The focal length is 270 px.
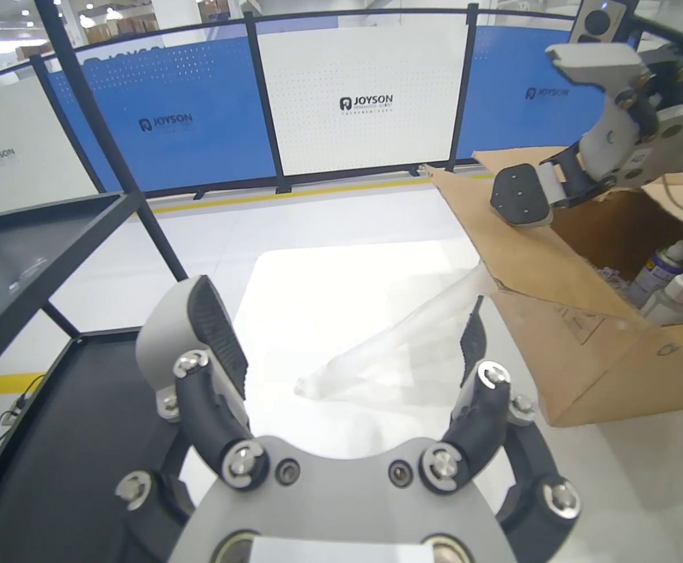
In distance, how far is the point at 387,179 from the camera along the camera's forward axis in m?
2.307

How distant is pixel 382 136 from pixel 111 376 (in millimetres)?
2257

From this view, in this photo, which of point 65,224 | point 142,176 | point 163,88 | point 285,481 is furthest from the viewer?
point 142,176

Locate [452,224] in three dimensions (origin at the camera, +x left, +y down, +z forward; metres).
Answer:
(-0.714, -0.367, 1.730)

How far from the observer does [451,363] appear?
33.6 cm

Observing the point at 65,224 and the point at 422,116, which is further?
the point at 422,116

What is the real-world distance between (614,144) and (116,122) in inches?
100.64

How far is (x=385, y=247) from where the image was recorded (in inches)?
20.84

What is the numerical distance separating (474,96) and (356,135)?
3.105ft

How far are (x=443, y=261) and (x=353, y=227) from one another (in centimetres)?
133.7

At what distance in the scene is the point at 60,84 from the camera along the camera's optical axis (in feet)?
4.908

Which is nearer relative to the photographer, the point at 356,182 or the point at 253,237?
the point at 253,237

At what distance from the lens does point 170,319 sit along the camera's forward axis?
0.086 meters

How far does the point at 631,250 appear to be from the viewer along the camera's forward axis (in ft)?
1.301

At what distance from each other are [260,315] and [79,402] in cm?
50.1

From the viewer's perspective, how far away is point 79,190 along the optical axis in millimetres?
1918

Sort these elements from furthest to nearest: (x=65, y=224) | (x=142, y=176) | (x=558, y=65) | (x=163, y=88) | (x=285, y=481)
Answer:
(x=142, y=176), (x=163, y=88), (x=65, y=224), (x=558, y=65), (x=285, y=481)

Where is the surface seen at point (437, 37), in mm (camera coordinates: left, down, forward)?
(-660, -1690, 1781)

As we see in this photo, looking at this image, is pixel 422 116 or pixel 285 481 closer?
pixel 285 481

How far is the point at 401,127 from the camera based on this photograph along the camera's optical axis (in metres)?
2.126

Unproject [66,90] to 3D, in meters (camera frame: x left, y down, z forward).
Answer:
(1.729, -1.199, 1.525)

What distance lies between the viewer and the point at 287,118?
1.974m

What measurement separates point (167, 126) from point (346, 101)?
1.288 m
